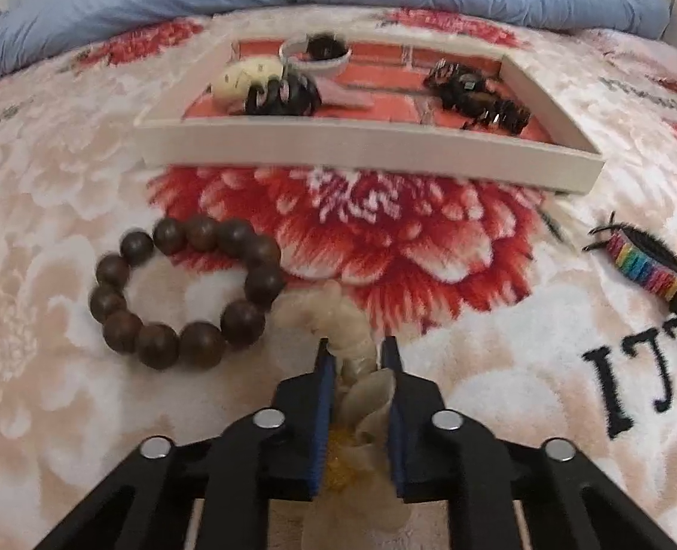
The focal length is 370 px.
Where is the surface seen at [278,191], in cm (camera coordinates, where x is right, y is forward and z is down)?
(-3.6, 21.5, -5.0)

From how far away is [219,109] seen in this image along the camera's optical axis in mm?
282

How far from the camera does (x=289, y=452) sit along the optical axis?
7.2cm

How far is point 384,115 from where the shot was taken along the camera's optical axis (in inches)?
10.97

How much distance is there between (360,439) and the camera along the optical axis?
0.098 metres

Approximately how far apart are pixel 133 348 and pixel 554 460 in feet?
0.510

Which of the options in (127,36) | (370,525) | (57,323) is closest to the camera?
(370,525)

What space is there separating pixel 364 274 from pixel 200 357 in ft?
0.277

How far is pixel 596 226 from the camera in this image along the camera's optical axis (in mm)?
209

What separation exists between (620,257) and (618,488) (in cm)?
19.0

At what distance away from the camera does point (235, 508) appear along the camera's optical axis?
0.177ft

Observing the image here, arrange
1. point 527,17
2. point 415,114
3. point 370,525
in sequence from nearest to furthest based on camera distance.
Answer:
point 370,525 → point 415,114 → point 527,17

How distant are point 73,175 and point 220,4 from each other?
0.590 metres

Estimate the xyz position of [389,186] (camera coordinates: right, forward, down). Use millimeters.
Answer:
(31, 222, -54)

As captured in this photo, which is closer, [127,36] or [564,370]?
[564,370]

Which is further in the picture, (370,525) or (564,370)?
(564,370)

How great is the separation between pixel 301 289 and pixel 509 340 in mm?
99

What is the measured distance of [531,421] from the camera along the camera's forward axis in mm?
128

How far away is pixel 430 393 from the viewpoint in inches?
3.62

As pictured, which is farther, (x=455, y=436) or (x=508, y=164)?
(x=508, y=164)

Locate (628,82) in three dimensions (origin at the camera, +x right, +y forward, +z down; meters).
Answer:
(0.563, 0.480, -0.372)

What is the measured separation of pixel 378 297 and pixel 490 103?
0.724ft

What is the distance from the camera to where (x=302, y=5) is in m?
0.612
